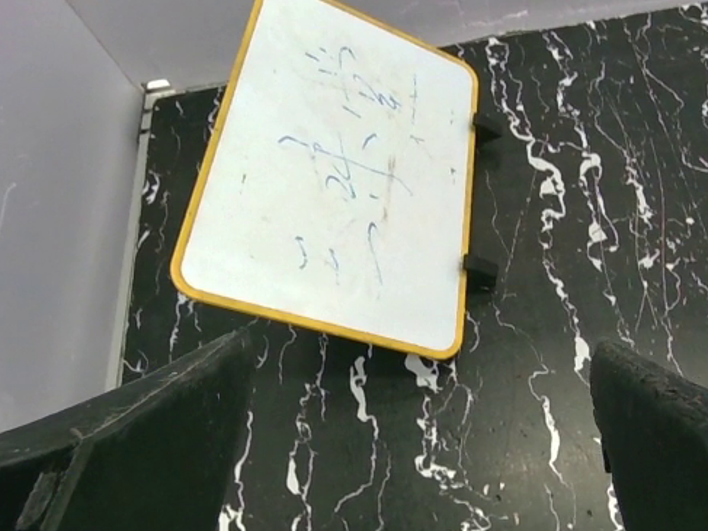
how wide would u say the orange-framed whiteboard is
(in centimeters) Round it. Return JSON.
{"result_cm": 21}

